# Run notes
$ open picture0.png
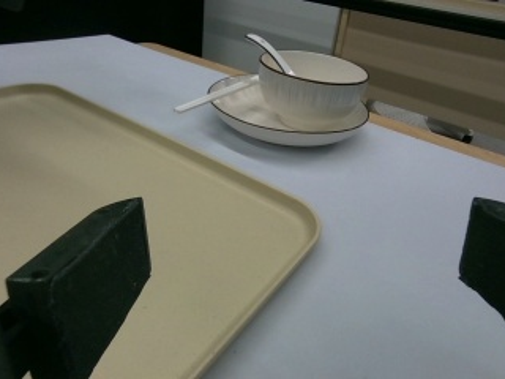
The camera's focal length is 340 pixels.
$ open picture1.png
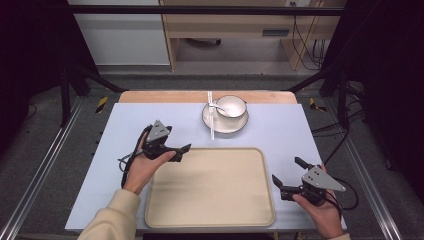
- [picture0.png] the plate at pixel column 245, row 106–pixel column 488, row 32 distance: 105.2 cm
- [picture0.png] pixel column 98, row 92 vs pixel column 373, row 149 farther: pixel column 98, row 92
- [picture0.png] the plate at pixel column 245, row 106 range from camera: 41.0 cm
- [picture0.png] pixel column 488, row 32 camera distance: 102.9 cm
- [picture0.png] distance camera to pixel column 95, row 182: 27.0 cm
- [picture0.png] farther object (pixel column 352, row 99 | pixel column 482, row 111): pixel column 482, row 111
